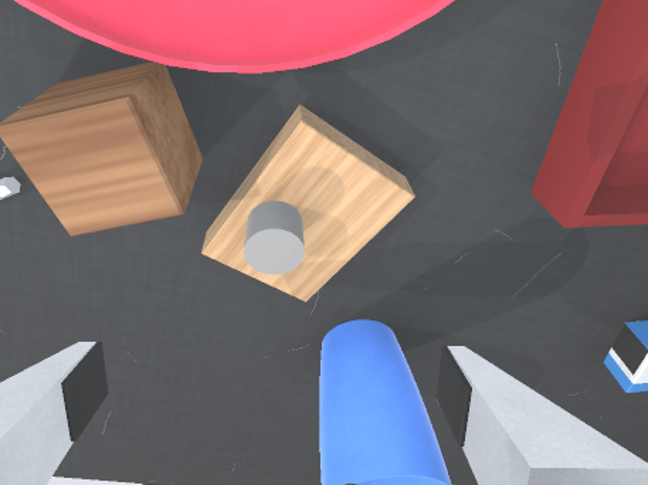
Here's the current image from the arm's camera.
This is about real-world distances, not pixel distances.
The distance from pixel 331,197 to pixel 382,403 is 97mm.
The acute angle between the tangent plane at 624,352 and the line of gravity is 0°.
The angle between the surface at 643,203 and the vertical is 0°.
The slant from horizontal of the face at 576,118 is 90°.
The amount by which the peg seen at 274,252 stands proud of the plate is 18mm.
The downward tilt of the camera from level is 50°.
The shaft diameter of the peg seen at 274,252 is 22mm.
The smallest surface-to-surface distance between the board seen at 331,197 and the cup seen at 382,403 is 40mm.
